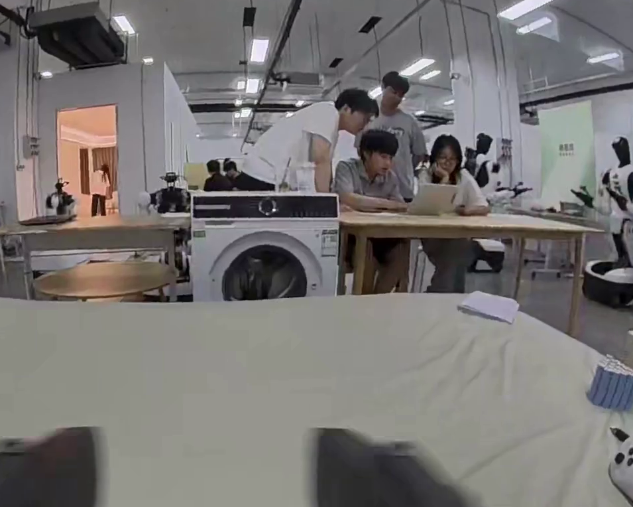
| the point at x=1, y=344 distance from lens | 0.54 m |
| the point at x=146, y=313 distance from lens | 0.84 m |
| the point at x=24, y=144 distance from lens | 4.58 m |
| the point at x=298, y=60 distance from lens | 8.73 m |
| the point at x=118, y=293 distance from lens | 1.43 m |
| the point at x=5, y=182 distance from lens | 4.35 m |
